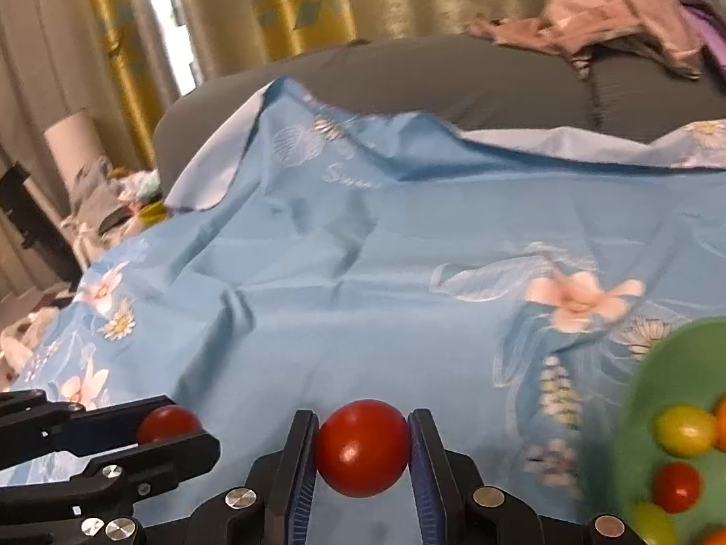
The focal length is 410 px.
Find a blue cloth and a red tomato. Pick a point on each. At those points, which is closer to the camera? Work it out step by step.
Blue cloth: at (406, 261), depth ≈ 37.7 cm
Red tomato: at (363, 446), depth ≈ 10.4 cm
Compare the depths: 10.4 < 37.7
Answer: red tomato
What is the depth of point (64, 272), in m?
1.190
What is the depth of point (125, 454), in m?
0.114
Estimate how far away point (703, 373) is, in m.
0.189
